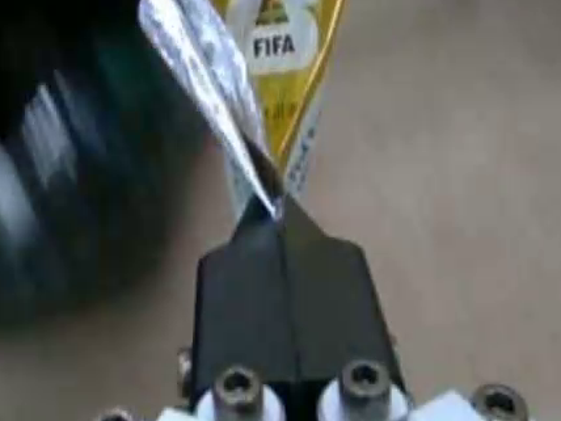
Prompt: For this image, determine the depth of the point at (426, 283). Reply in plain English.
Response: Along the camera's viewing axis, the point at (426, 283) is 23.7 inches out.

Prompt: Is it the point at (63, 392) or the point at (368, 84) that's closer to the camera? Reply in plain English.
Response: Of the point at (63, 392) and the point at (368, 84), the camera is closer to the point at (63, 392).

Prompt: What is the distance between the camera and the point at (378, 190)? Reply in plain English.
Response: In camera coordinates, the point at (378, 190) has a depth of 26.6 inches.

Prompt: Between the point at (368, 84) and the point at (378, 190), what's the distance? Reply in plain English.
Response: The actual distance between the point at (368, 84) and the point at (378, 190) is close to 6.1 inches.

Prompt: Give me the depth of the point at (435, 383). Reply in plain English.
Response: The point at (435, 383) has a depth from the camera of 21.1 inches.

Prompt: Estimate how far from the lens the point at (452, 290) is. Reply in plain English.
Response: Seen from the camera, the point at (452, 290) lies at a depth of 23.7 inches.

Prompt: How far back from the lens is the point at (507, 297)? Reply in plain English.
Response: From where the picture was taken, the point at (507, 297) is about 23.8 inches away.

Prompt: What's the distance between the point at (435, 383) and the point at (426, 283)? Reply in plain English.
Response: The point at (435, 383) and the point at (426, 283) sit about 3.4 inches from each other.

